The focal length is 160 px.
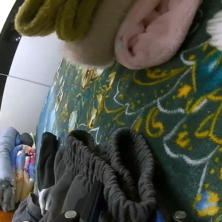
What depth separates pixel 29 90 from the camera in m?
1.666

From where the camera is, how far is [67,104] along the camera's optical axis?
51.5 centimetres

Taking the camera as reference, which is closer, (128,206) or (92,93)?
(128,206)

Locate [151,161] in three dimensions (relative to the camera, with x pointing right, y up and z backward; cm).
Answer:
(3.2, -3.9, -11.6)

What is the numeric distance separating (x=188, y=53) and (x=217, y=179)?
0.107 m

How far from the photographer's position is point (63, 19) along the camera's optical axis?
0.394ft

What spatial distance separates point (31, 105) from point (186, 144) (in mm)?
1927

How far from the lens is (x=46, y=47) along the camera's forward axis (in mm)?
1550

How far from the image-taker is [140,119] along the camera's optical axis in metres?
0.156

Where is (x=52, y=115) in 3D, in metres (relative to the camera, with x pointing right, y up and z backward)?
(-0.316, -0.013, -0.801)

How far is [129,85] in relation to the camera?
0.627 ft

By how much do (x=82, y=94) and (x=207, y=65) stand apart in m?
0.315

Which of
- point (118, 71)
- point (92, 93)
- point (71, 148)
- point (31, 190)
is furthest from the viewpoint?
point (31, 190)

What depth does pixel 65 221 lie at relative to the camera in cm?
6.1

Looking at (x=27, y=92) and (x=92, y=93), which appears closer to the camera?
(x=92, y=93)

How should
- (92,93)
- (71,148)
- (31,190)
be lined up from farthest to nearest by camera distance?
1. (31,190)
2. (92,93)
3. (71,148)

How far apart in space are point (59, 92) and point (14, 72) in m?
1.168

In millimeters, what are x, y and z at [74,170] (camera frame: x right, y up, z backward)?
(-39, -60, -151)

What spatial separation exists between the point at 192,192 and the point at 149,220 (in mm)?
36

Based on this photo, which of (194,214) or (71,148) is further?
(71,148)

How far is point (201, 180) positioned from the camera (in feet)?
0.273

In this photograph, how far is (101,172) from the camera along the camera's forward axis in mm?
112

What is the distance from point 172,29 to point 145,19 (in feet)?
0.100
